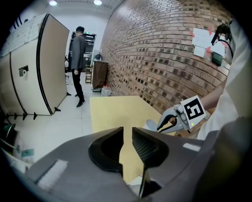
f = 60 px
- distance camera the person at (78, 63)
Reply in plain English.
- That's 84.5 centimetres.
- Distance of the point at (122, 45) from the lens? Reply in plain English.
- Somewhere near 108.7 centimetres.
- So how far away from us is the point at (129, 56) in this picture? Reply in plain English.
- I'd estimate 93.2 centimetres.
